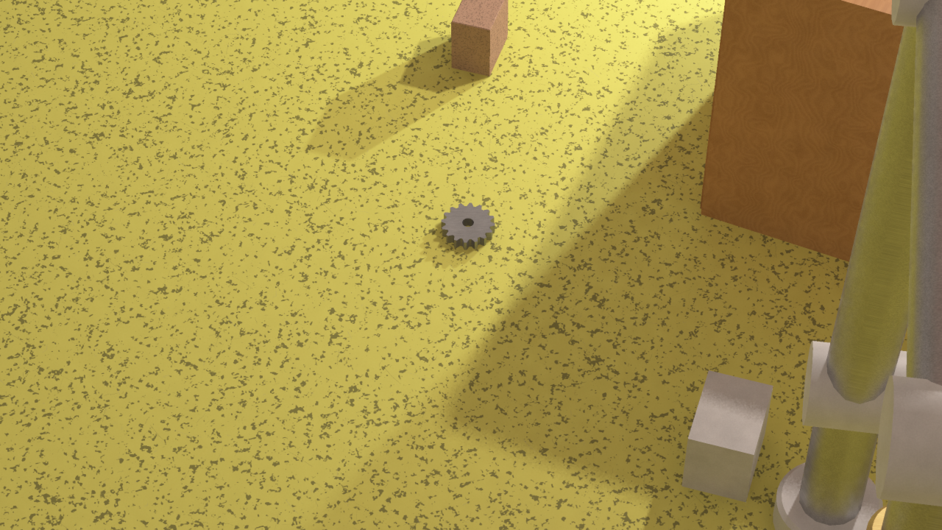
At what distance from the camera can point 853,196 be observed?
1.983 metres

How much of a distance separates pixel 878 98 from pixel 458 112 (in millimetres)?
469

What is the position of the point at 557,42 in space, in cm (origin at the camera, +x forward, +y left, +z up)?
(224.7, -9.0, 23.1)

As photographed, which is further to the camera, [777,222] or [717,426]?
[777,222]

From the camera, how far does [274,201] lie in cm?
209.6

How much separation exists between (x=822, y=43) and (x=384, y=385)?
0.491m

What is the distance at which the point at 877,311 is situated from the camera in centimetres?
156.6

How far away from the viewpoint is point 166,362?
1.962m

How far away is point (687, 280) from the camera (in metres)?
2.029

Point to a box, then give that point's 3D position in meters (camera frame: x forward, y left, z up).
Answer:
[478,34], at (2.174, -0.008, 0.231)

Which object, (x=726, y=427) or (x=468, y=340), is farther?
(x=468, y=340)

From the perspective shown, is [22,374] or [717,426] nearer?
[717,426]

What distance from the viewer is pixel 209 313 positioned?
2001 mm

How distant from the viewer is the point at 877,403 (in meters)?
1.674

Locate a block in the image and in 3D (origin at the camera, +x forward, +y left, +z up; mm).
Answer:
[726,436], at (1824, -216, -144)

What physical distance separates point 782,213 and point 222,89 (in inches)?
22.98

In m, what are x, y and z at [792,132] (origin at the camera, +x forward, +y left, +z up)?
(1.959, -0.291, 0.120)

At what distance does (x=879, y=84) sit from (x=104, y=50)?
2.687 feet

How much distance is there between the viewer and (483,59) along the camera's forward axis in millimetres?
2196
